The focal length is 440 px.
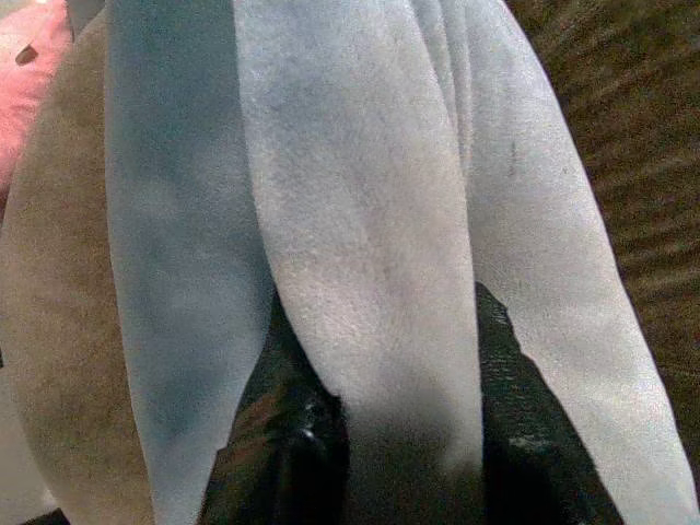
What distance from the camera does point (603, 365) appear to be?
98mm

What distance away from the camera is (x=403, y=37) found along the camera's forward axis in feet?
0.209

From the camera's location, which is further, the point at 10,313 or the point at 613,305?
the point at 10,313

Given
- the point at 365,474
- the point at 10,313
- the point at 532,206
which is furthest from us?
the point at 10,313

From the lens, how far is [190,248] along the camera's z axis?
0.097 meters

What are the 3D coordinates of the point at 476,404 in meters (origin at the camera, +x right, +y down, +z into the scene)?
(0.017, 0.019, 0.058)

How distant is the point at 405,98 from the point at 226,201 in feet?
0.151

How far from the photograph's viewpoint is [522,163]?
0.300 ft

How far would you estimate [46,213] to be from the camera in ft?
1.235

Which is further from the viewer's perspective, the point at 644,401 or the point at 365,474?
the point at 644,401

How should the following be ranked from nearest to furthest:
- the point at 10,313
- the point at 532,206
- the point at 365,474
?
the point at 365,474 < the point at 532,206 < the point at 10,313

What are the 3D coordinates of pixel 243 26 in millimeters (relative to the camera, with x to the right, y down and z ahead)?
(-14, -31, 59)

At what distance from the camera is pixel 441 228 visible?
0.199ft

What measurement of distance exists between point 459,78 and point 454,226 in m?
0.035

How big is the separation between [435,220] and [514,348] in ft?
0.072

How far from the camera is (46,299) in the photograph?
35.9 cm

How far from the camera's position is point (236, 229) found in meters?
0.092

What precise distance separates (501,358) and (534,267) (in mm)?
41

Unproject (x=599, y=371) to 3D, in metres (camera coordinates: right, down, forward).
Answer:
(0.055, 0.025, 0.097)

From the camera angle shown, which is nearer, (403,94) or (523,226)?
(403,94)

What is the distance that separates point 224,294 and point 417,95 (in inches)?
2.30

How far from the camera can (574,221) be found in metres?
0.097

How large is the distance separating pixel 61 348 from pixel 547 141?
1.274 feet
